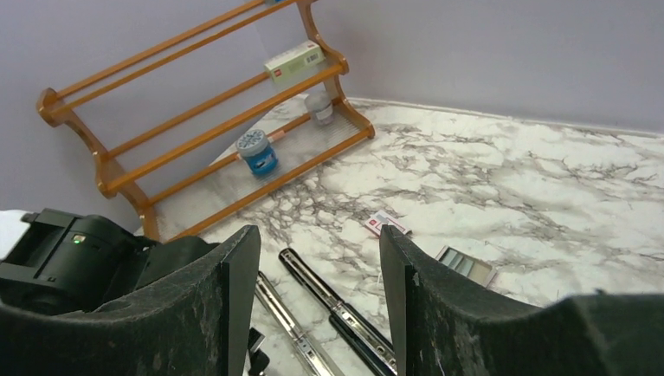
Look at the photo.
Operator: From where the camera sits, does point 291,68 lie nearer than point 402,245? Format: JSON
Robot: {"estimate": false}
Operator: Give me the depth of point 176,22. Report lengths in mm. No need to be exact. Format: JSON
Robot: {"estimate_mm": 797}
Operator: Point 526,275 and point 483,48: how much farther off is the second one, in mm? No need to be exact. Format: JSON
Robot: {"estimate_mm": 171}
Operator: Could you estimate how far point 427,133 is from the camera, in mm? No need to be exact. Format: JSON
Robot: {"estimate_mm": 742}
